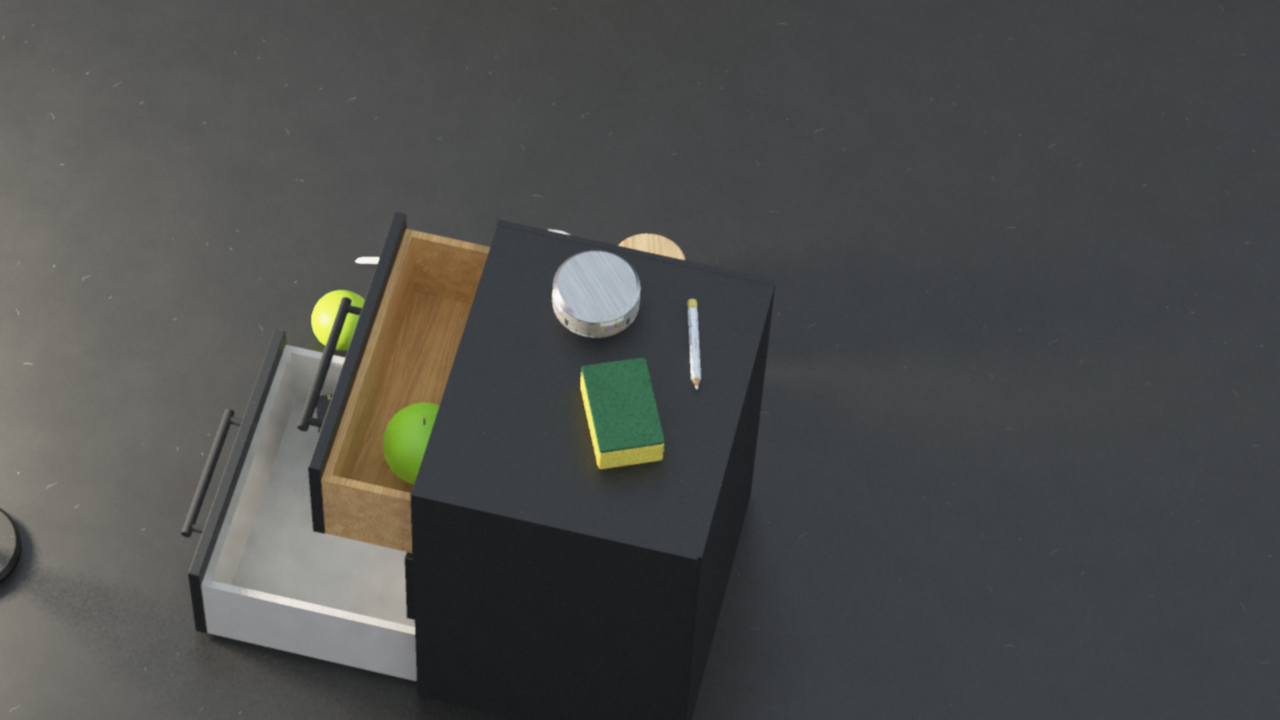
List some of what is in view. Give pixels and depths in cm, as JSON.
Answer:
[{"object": "pencil", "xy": [694, 342], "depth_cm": 361.2}, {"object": "can", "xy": [596, 294], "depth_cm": 360.7}]

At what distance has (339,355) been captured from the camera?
4.085m

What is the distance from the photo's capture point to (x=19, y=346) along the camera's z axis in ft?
13.378

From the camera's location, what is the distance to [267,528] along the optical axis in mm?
3952

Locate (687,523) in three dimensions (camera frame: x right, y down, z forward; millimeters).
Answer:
(45, 154, 3512)

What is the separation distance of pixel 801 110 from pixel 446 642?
87.4 centimetres

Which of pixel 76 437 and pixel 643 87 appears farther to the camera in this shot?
pixel 643 87

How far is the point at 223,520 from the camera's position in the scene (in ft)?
12.597

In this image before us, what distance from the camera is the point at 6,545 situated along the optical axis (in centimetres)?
392.1

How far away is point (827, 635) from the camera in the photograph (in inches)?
154.22

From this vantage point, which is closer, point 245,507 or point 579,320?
point 579,320

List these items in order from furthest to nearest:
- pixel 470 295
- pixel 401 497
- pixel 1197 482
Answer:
1. pixel 1197 482
2. pixel 470 295
3. pixel 401 497

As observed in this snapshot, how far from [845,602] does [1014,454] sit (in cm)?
26.7

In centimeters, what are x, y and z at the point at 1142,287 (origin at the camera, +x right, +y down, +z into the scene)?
(56.4, -8.1, 417.1)

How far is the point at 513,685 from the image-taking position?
3791 mm

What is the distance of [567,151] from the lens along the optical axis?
13.929ft

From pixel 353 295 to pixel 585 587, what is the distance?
0.615 m

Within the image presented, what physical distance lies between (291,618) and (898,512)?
67.0 cm
